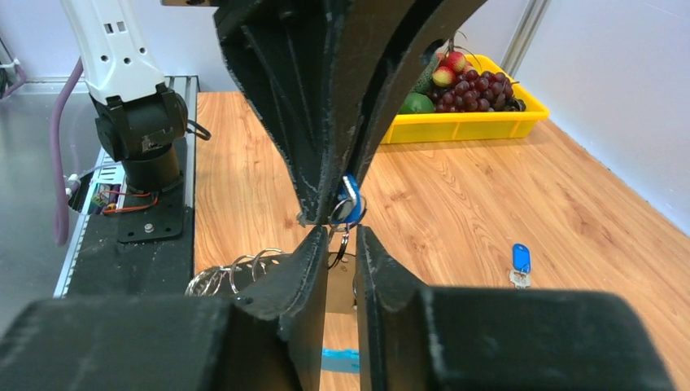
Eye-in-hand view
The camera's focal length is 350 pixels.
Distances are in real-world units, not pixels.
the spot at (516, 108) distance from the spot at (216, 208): 21.8 inches
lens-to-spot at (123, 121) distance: 13.8 inches
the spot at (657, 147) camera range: 22.8 inches
